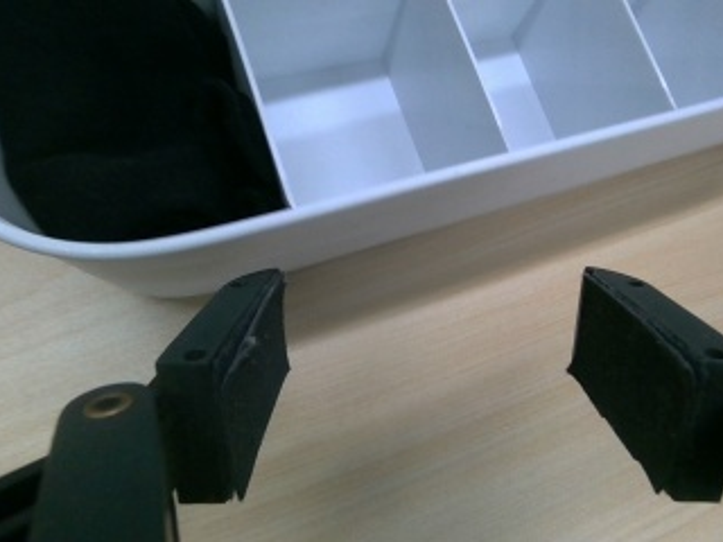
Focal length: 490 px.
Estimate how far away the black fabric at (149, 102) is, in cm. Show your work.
Real size ≈ 5.4 cm
Opposite edges: (0, 132), (233, 86)
Size in the image = √((233 - 0)² + (132 - 86)²) = 237 px
Distance = focal length · real size / size in the image = 490 · 5.4 / 237 = 11.2 cm
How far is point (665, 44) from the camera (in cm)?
21.1
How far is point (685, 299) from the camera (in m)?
0.207
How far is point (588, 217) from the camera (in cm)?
20.4
